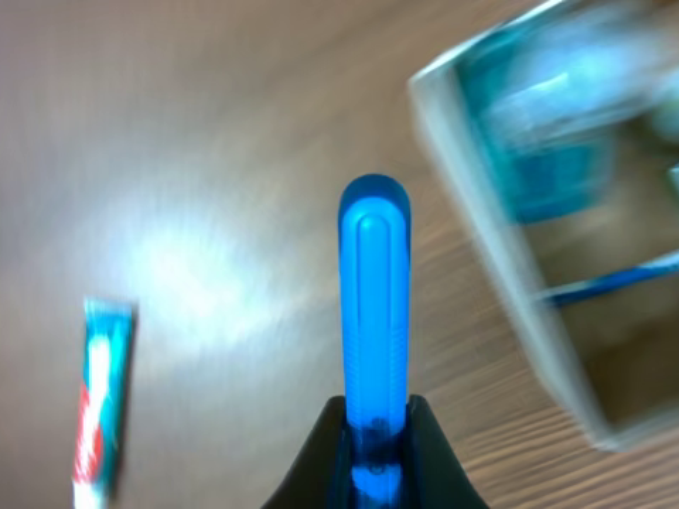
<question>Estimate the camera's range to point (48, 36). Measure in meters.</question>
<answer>0.342 meters.</answer>
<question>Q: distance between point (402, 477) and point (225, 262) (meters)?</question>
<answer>0.263 meters.</answer>
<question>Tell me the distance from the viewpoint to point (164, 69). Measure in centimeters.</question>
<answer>32.6 centimeters.</answer>
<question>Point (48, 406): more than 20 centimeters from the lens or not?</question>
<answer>Yes.</answer>
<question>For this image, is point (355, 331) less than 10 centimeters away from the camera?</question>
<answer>Yes.</answer>
